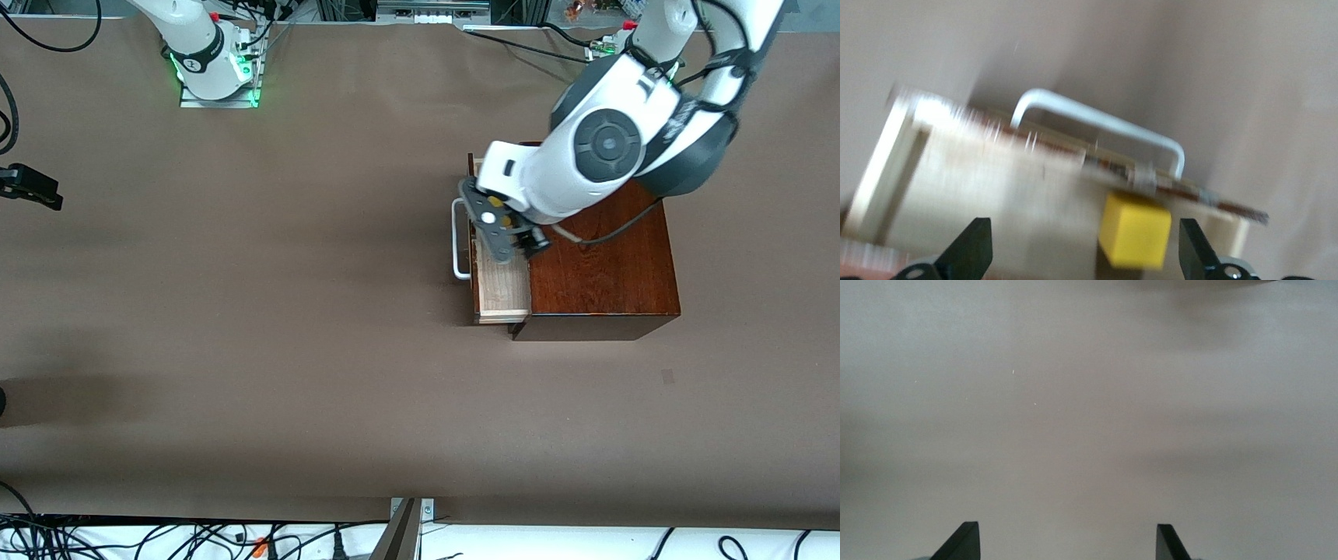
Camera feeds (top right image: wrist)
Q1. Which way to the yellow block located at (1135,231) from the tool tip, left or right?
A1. right

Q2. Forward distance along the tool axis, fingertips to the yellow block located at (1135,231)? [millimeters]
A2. 116

